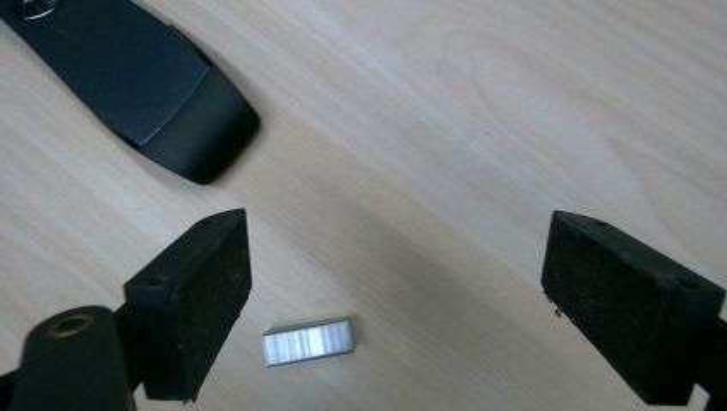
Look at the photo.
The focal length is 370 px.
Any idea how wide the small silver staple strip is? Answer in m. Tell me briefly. Just about 0.013 m.
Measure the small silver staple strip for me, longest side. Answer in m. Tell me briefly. around 0.033 m
